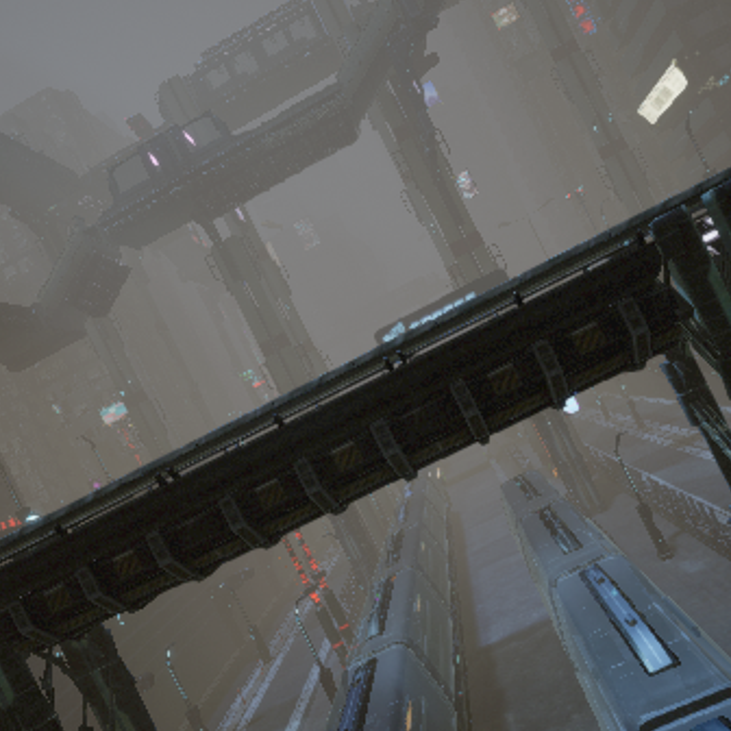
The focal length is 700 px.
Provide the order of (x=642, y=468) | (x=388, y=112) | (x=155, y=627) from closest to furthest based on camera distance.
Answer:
(x=155, y=627) < (x=642, y=468) < (x=388, y=112)

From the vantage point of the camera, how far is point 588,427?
6860 cm

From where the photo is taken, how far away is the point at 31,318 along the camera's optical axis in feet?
154

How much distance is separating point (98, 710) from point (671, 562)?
77.0 ft

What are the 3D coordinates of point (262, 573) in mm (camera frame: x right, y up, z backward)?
(-9235, -18750, -60695)

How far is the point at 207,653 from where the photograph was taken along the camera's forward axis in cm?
4520

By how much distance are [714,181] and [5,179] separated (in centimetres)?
6045

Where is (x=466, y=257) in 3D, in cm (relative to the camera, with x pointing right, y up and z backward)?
(712, 735, -4998)

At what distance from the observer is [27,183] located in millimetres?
59941

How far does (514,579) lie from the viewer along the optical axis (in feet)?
128

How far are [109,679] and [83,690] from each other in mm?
829

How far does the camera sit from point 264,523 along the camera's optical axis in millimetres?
11286

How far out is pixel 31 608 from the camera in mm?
11146

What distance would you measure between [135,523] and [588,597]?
1316 cm

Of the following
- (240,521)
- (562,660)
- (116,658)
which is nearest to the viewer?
(240,521)

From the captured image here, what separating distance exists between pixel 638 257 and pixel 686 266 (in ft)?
3.52

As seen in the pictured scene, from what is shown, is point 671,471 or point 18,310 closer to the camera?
point 671,471

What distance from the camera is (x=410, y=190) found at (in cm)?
6123

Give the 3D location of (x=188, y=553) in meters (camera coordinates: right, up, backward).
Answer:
(-2.90, -3.11, -11.12)

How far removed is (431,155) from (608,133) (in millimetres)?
20928

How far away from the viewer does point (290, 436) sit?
10499mm

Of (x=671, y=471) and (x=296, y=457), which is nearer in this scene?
(x=296, y=457)

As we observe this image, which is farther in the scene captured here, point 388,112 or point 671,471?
point 388,112
